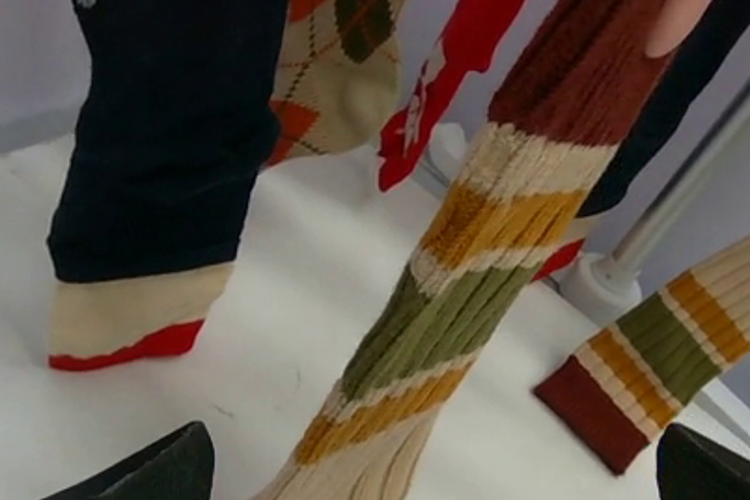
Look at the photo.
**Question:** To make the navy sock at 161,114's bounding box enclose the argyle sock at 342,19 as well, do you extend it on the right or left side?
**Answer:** Right.

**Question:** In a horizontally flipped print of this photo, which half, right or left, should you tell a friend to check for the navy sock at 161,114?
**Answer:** Right.

